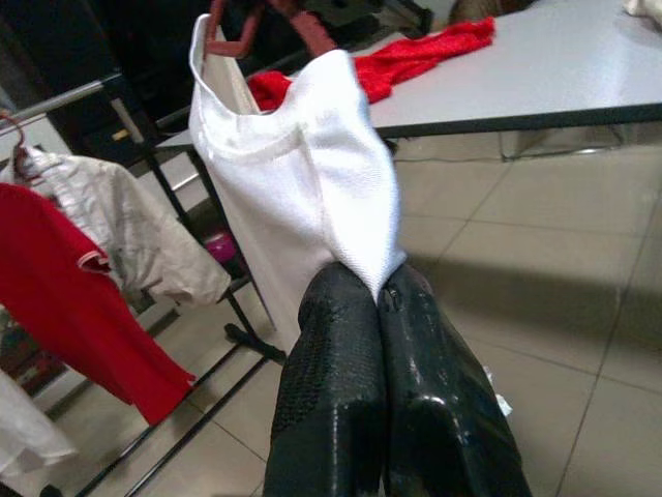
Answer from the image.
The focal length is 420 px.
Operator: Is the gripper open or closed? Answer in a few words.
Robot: Closed, pinching something
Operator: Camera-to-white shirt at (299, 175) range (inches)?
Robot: 3.9
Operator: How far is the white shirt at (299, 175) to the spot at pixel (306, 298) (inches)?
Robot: 1.4
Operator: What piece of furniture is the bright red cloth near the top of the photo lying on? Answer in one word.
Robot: Table
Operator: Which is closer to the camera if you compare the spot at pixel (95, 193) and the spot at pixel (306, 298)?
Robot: spot at pixel (306, 298)
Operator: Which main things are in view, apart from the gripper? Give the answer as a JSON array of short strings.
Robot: ["white garment", "reddish hanger", "red cloth", "table", "clothes rack", "red garment", "off-white shirt", "tiled floor"]
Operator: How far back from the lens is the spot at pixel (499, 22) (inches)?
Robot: 40.3
